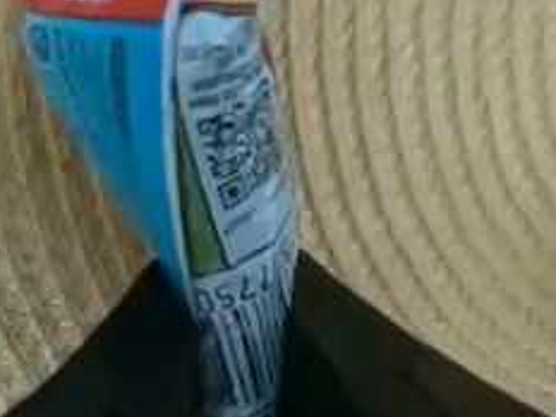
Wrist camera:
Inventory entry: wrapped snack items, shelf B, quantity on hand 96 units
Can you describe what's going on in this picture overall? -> A colorful printed wrapper, partly blue and partly white with a red end, is held between dark gripper fingers at the bottom of the view. Behind it is a tan woven surface with curved, rope-like rows. The picture is a bit blurry.
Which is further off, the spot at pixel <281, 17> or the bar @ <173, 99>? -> spot at pixel <281, 17>
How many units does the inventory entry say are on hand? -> 96 units
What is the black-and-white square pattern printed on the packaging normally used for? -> Scanning with a phone or reader
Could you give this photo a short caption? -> Gripper holding a colorful wrapper over a woven surface
